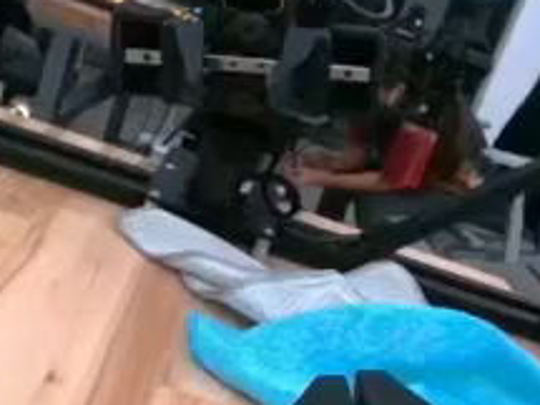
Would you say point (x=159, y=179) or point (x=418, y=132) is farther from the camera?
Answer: point (x=418, y=132)
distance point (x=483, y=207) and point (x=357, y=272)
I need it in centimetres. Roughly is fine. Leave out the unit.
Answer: 13
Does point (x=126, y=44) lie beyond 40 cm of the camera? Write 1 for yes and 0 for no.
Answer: 1
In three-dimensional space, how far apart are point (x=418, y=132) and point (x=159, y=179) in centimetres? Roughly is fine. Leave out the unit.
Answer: 178
